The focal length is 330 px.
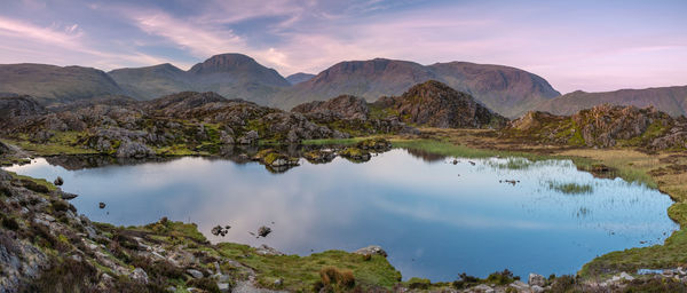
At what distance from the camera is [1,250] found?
43.1ft

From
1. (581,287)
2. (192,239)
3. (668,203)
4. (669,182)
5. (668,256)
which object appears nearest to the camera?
(581,287)

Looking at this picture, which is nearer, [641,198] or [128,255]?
[128,255]

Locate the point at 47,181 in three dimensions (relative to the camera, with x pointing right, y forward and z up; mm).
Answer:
(-63031, 70375, -7437)

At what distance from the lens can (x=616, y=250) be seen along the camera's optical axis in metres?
40.4

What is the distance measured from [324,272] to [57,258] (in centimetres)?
1813

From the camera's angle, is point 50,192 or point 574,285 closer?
point 574,285

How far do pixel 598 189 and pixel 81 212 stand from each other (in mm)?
99019

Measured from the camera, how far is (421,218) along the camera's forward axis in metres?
55.5

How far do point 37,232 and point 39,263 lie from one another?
4.84 meters

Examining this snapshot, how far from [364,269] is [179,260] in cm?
1762

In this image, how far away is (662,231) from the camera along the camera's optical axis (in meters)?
45.6

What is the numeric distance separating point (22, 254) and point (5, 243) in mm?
770

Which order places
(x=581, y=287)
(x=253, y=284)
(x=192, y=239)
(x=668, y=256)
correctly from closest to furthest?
(x=581, y=287)
(x=253, y=284)
(x=668, y=256)
(x=192, y=239)

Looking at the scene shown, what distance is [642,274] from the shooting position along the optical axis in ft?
86.0

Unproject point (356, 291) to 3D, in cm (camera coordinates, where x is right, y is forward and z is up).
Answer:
(100, 2514, -1102)

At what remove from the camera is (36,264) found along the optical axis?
14117 mm

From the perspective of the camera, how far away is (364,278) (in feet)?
102

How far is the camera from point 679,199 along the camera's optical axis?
5875cm

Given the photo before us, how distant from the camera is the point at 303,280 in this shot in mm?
29094

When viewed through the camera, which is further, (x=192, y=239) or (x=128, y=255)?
(x=192, y=239)

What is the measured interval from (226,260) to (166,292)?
15943 mm

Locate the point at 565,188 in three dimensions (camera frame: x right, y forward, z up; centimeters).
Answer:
(4928, 7350, -930)
